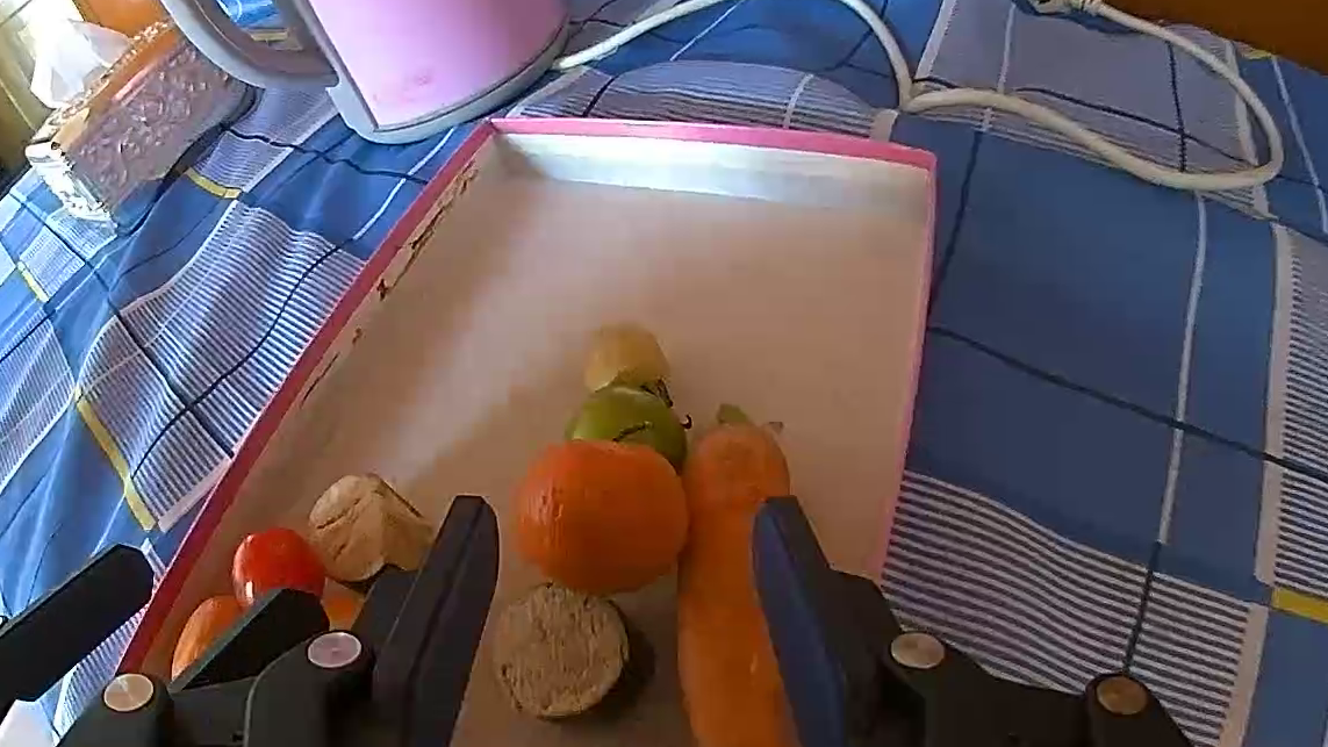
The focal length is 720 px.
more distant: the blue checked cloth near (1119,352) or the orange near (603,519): The blue checked cloth
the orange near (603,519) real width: 38 mm
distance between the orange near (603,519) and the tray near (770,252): 134 mm
